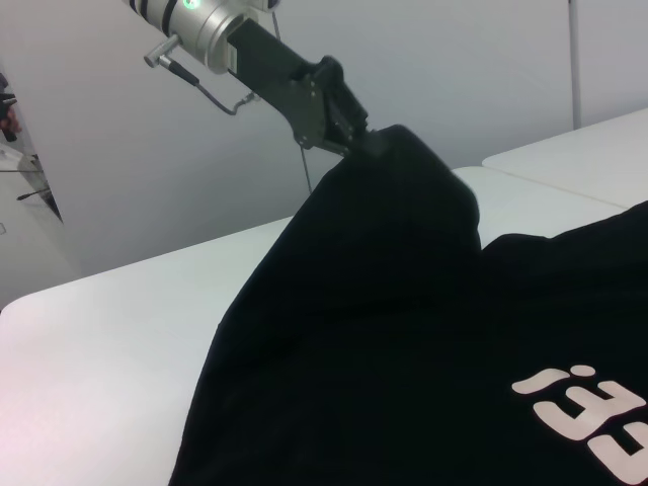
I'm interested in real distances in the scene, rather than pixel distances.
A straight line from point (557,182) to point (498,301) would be 29 centimetres long.
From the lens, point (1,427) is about 43 centimetres away.
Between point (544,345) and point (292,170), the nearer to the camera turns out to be point (544,345).
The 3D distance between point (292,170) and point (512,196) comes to 28 centimetres.
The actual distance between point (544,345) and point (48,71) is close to 59 centimetres.
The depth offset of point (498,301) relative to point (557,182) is -24 centimetres.
